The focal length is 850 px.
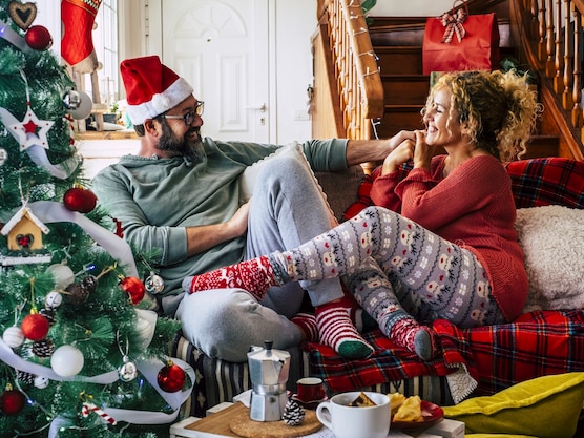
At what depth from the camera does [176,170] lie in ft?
9.08

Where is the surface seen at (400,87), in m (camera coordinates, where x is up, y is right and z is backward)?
(0.83, 0.69, -5.33)

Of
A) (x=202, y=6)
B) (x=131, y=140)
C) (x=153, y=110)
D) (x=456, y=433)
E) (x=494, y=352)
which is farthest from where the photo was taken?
(x=202, y=6)

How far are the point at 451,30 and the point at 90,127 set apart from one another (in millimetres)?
2260

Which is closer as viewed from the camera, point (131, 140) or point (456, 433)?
point (456, 433)

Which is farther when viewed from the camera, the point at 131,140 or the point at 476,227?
the point at 131,140

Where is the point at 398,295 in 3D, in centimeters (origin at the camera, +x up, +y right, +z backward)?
(-23, 32, -253)

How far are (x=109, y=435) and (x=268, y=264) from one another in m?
0.66

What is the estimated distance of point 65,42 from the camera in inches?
164

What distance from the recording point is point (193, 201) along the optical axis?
271 centimetres

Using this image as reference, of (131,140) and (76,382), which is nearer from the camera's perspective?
(76,382)

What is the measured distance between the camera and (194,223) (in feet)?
8.68

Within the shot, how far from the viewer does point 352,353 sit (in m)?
2.13

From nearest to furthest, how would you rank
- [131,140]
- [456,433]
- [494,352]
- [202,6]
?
[456,433] → [494,352] → [131,140] → [202,6]

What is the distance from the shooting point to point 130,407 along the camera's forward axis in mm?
1803

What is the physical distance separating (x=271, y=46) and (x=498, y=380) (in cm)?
546

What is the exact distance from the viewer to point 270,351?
170 cm

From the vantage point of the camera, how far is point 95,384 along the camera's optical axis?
1735 mm

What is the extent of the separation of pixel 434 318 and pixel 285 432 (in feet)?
3.19

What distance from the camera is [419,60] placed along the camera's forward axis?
5.59 meters

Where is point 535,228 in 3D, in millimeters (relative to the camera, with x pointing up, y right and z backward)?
(-30, 760, -2640)

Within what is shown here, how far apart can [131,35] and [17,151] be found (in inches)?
222

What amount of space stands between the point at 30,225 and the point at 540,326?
1.37m
